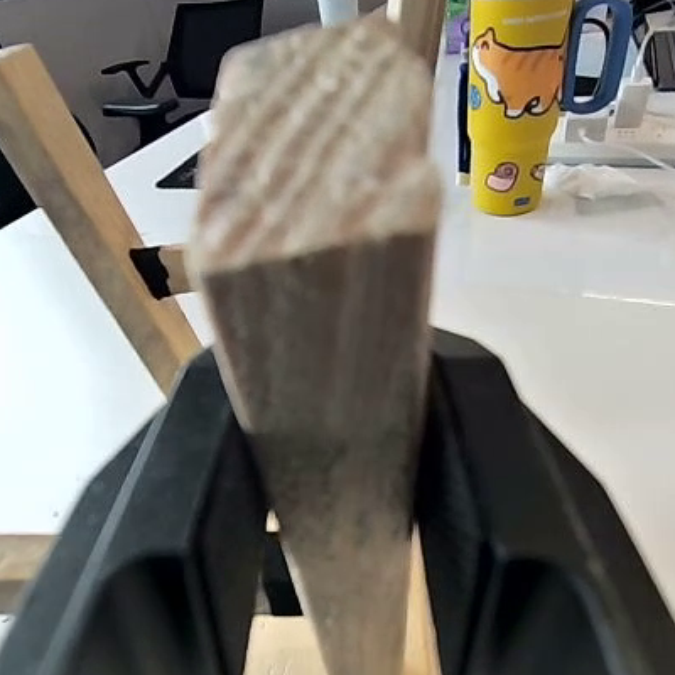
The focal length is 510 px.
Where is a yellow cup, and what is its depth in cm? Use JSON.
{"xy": [527, 21], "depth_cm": 41.7}
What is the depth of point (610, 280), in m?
0.420
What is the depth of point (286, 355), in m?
0.060
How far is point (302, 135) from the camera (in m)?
0.063
